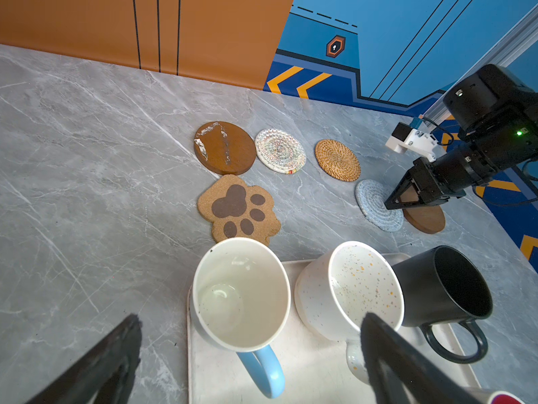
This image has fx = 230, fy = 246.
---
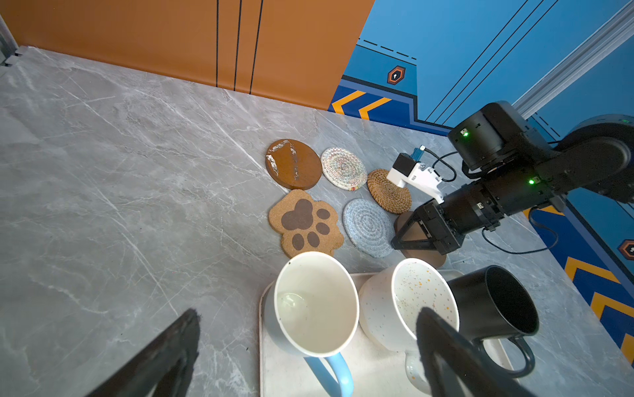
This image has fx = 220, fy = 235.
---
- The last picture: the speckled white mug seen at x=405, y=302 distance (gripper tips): 29 centimetres.
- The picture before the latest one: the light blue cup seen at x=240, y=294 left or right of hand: Left.
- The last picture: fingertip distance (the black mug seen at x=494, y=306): 31 centimetres.
